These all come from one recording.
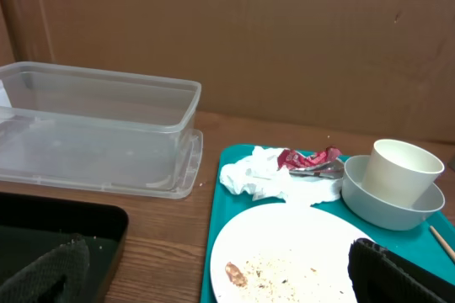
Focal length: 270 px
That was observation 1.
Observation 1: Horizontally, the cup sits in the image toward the right.
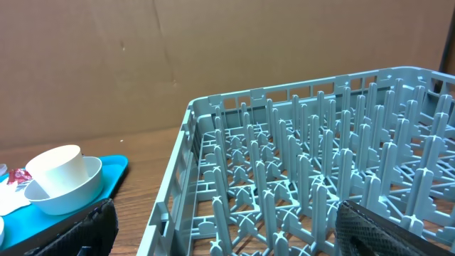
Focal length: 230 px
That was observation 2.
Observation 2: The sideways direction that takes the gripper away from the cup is right.
